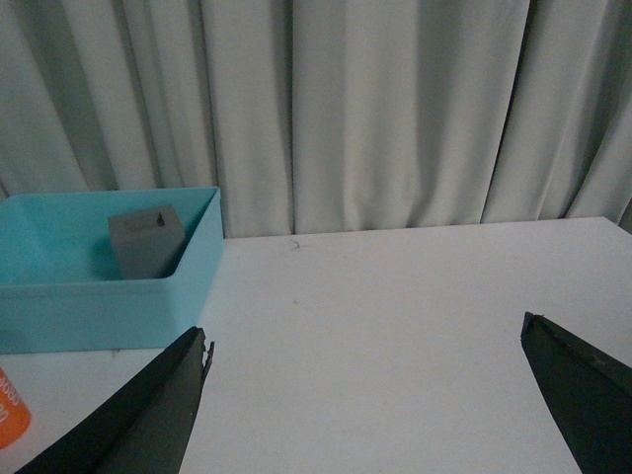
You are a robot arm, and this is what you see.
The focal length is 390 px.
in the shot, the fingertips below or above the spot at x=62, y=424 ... above
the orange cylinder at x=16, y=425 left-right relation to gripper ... left
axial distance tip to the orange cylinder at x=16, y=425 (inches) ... 5.8
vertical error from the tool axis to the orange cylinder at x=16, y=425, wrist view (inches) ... down by 10.0
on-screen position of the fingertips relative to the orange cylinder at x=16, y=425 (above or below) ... above
